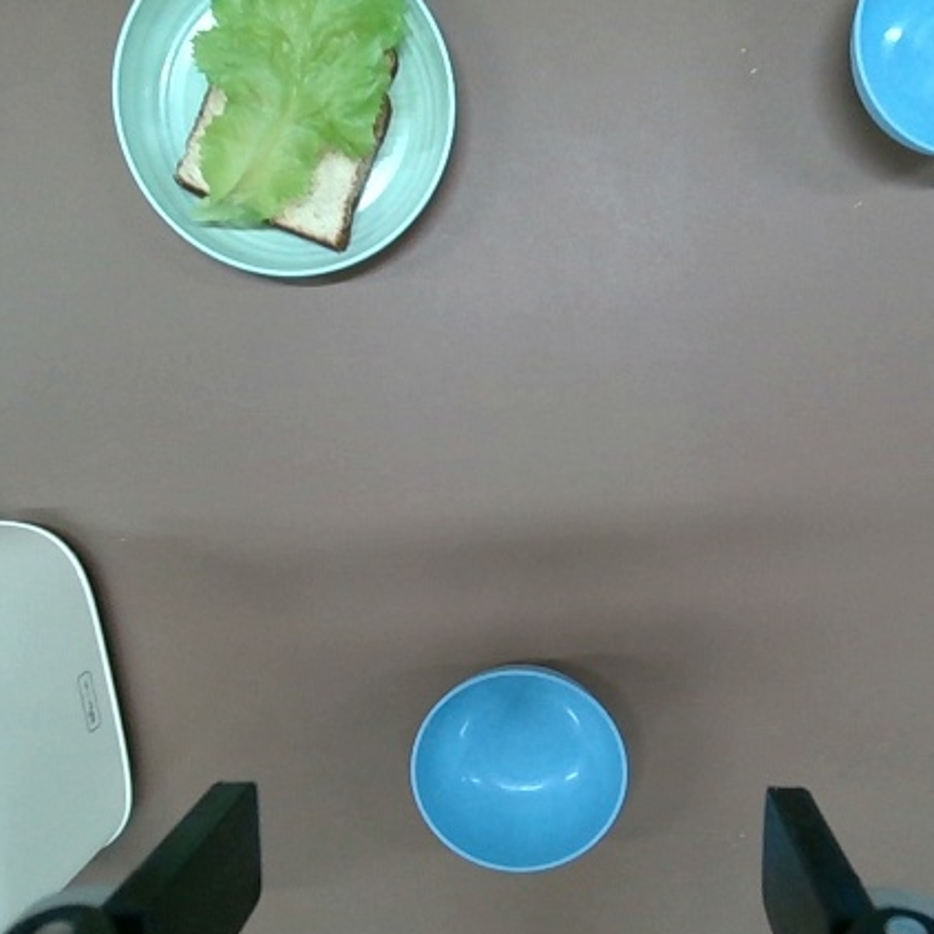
Teleop check — nudging the hand 20 cm forward, would it still be short of the blue bowl at (522, 754)? Return JSON. -> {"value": true}
